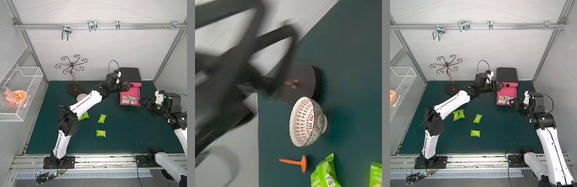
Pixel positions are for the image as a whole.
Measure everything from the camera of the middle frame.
**Which is the more faraway one, the surface at [333, 26] or the surface at [345, 113]?**
surface at [333, 26]

**Which has more distance from the camera: the orange peg located at [300, 163] or the surface at [213, 136]?**
orange peg located at [300, 163]

**Can you tell how far the surface at [293, 116] is from the camera? Give it in centimeters.**
60.6

